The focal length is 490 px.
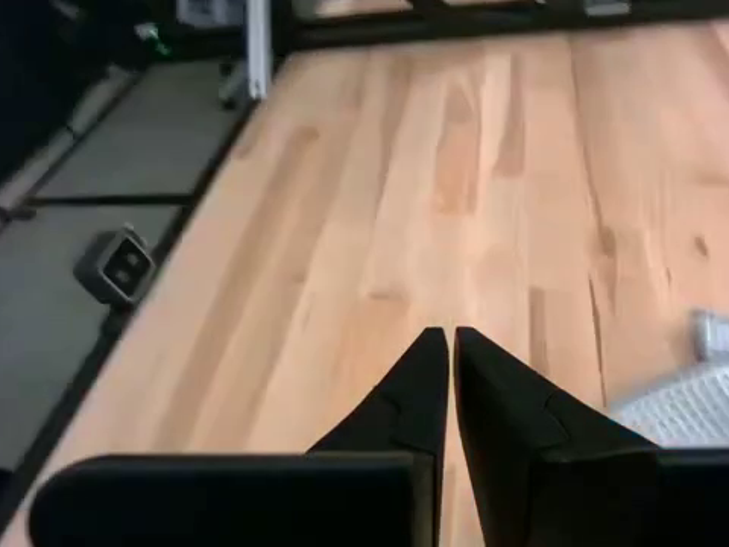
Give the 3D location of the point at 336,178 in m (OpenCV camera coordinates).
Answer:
(-0.026, -0.093, 0.489)

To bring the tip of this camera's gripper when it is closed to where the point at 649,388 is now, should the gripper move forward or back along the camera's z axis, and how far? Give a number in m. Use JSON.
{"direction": "forward", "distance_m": 0.180}

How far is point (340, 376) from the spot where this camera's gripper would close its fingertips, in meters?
0.244

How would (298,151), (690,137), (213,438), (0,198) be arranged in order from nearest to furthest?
(213,438) < (690,137) < (298,151) < (0,198)

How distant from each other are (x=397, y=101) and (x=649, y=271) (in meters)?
0.340

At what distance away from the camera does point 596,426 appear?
6.2 centimetres

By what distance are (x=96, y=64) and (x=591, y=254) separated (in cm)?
66.5

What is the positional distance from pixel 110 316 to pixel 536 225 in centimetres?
35.8

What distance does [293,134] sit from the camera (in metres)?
0.558

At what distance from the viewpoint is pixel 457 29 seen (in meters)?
0.620

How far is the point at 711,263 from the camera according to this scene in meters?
0.335

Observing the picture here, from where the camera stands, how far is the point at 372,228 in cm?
43.3

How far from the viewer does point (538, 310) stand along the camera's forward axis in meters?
0.342

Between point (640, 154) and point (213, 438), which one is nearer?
point (213, 438)

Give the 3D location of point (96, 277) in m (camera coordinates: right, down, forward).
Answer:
(-0.203, 0.003, 0.395)

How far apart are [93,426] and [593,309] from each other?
35.8 centimetres

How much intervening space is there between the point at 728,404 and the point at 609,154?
0.249 metres

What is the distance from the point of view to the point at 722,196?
1.220 feet

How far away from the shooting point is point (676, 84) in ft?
1.576

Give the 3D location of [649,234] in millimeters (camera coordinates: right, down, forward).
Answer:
(221, -30, 364)

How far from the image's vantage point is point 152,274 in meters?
0.442

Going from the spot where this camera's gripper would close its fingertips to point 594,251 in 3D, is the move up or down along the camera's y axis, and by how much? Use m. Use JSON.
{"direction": "up", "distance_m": 0.035}

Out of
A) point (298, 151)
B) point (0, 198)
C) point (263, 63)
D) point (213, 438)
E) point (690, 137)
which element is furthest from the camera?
point (0, 198)

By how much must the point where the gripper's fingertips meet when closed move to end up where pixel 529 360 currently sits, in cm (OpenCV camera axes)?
(8.9, 4.0, 21.1)

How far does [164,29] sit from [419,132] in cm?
48.0

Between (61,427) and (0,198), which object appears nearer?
(61,427)

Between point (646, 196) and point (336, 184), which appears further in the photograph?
point (336, 184)
